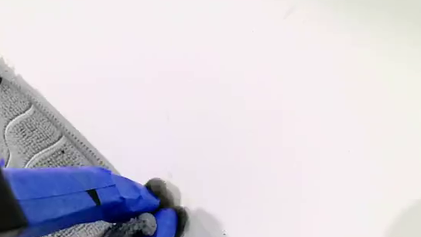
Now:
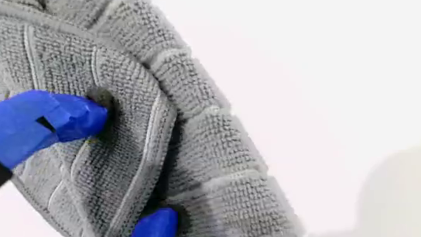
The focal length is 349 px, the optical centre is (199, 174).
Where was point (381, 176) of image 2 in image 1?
out of view
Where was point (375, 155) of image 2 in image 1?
out of view
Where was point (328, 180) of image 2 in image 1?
out of view
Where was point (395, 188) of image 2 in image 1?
out of view
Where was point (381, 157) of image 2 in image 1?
out of view
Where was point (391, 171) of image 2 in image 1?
out of view
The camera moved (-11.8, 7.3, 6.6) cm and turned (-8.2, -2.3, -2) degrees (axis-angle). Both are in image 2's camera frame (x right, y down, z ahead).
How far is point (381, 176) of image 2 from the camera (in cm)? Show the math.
Match in image 1: out of view, so can't triangulate
Estimated depth ≈ 10.5 cm
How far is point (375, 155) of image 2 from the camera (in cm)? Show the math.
Match in image 1: out of view, so can't triangulate
Estimated depth ≈ 10.5 cm
